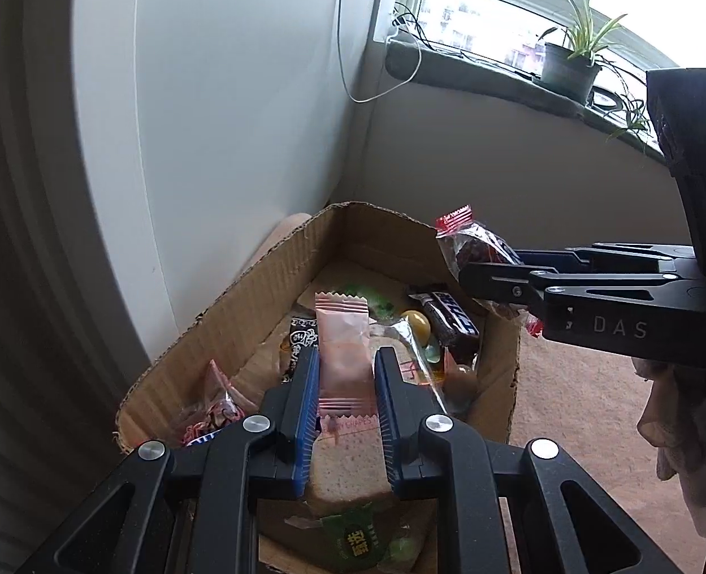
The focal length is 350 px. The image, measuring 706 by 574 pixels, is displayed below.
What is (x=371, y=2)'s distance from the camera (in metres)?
0.485

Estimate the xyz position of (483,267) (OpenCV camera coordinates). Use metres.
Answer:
(0.065, -0.009, 0.164)

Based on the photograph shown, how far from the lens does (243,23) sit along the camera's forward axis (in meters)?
0.170

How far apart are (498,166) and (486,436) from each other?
652 mm

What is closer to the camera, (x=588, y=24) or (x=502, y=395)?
(x=502, y=395)

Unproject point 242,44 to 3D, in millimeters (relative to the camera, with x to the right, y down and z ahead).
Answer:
(-74, -161, 183)

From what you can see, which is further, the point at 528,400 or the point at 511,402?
the point at 528,400

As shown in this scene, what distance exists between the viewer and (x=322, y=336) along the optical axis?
12.7 cm

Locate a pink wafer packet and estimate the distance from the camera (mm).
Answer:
(346, 345), 127 mm

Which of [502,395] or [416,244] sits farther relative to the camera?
[416,244]

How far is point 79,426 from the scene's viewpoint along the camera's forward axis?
253 mm

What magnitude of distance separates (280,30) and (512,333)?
297 mm

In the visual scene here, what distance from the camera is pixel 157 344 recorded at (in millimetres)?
182

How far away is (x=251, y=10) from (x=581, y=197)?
776mm

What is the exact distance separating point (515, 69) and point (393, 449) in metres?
1.449

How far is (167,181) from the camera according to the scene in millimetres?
163

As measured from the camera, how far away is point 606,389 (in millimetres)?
259

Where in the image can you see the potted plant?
(572, 61)

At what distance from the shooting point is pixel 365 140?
0.708 meters
